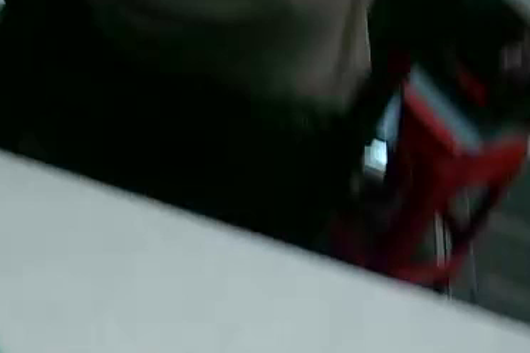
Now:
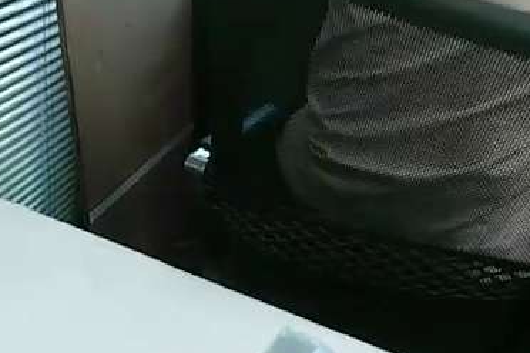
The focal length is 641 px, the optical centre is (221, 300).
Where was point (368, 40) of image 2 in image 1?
out of view
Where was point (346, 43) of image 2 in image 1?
out of view
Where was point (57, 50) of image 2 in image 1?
out of view
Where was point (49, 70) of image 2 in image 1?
out of view
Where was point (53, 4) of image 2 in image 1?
out of view
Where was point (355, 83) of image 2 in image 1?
out of view
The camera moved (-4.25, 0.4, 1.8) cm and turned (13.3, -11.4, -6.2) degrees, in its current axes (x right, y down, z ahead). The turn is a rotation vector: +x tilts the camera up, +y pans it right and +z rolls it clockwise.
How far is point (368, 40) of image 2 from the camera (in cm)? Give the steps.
In image 1: out of view, so can't triangulate
Depth by eye ~ 66.6 cm
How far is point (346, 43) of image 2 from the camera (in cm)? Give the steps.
In image 1: out of view, so can't triangulate
Depth by eye ~ 68.1 cm
